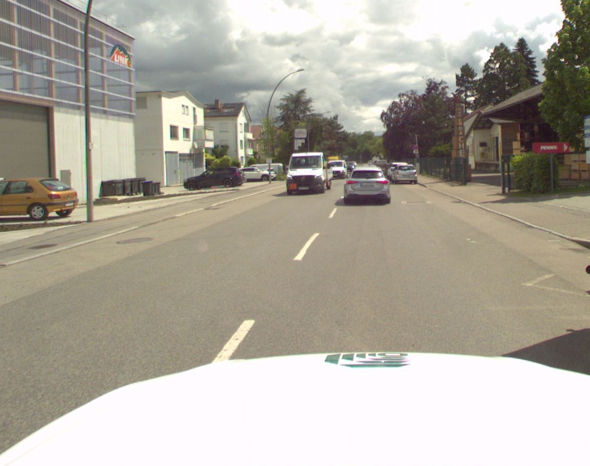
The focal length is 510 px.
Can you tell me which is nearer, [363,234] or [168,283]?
[168,283]

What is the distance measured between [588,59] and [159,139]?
42084 millimetres

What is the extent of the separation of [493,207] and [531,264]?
10038 mm

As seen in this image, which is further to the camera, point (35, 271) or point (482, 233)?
point (482, 233)

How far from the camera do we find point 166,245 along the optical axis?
11.0 meters

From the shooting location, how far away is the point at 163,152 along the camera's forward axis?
52.6m

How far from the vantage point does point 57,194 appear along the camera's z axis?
1801 centimetres

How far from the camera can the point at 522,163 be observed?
20509 mm

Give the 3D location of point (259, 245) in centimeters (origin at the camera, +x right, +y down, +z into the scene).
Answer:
(-63, 20, 1031)

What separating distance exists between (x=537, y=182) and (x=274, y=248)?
14.0 metres

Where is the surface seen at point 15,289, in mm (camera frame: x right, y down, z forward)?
(-3754, 706, 7743)

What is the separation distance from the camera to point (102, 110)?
1497 inches

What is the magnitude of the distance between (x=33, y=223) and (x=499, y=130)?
42171 millimetres

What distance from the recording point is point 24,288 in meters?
7.69

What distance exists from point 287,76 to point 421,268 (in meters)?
39.7

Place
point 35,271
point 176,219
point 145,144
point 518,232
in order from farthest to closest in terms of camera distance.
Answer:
point 145,144 > point 176,219 > point 518,232 > point 35,271

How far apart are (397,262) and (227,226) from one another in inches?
269

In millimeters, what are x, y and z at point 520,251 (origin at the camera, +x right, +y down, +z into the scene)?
(3937, 318, 8524)

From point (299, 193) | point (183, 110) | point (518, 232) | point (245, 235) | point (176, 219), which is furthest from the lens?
point (183, 110)

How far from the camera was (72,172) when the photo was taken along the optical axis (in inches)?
1353

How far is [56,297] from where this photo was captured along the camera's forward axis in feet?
23.2

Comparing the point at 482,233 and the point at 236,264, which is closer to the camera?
the point at 236,264

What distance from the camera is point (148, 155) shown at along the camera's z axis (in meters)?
52.8
